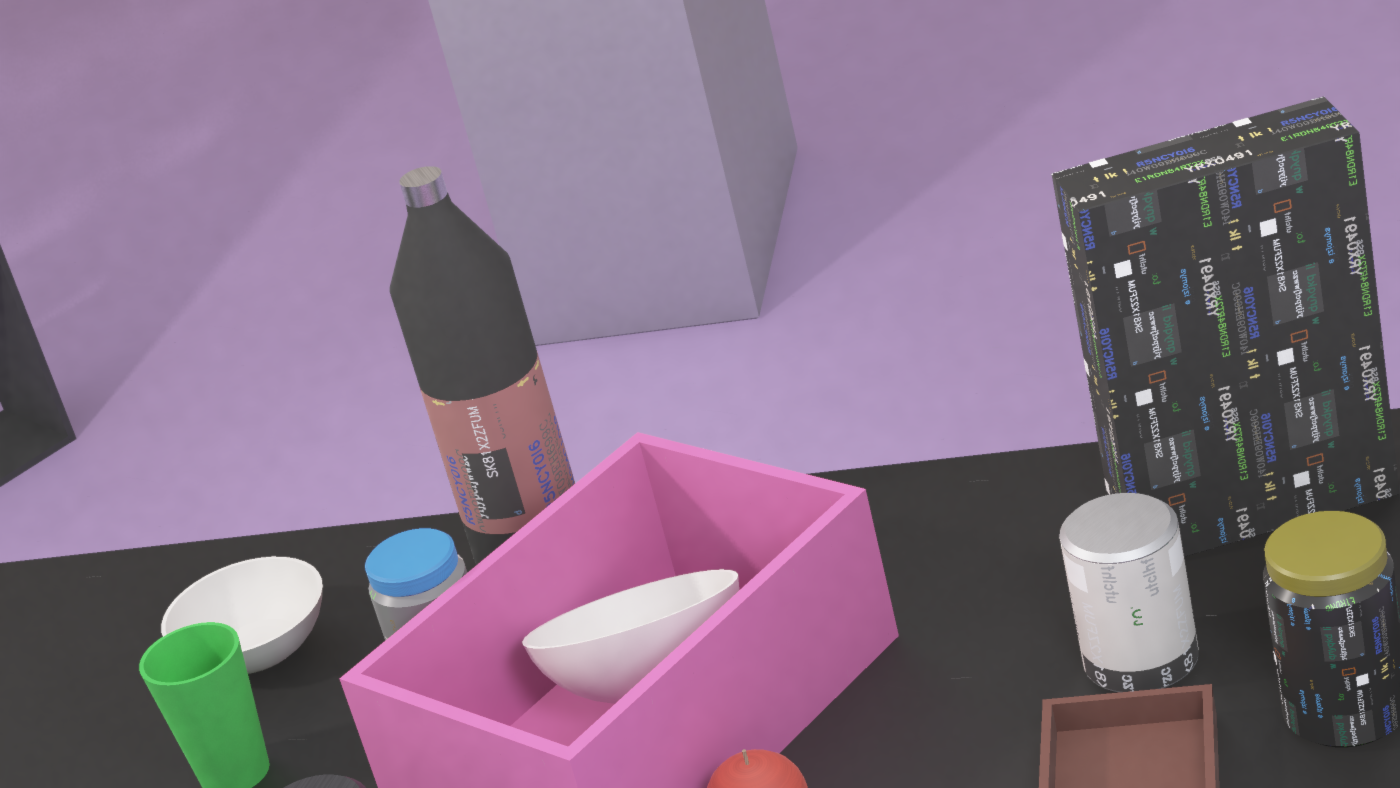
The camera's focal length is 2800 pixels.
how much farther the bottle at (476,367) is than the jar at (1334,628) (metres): 0.32
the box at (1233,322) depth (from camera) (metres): 1.81
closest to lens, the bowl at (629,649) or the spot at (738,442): bowl at (629,649)
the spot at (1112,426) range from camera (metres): 1.84
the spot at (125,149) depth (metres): 4.50
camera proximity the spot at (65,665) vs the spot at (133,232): spot at (65,665)
